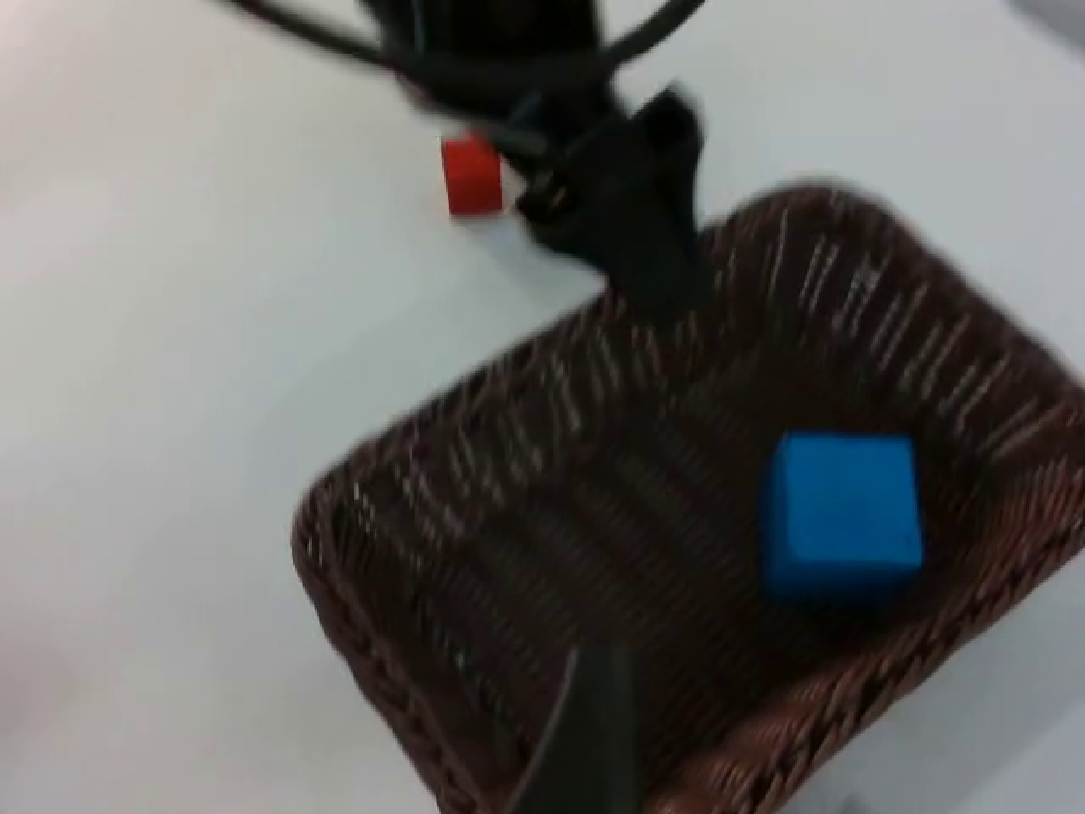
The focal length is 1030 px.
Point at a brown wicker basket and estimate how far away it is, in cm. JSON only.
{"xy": [563, 504], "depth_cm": 45.8}
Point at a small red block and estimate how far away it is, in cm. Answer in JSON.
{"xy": [472, 165], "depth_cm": 52.5}
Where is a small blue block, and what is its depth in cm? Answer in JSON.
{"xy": [841, 538], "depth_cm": 39.1}
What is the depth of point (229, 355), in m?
0.508
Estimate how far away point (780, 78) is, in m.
0.598
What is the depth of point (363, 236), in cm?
54.4
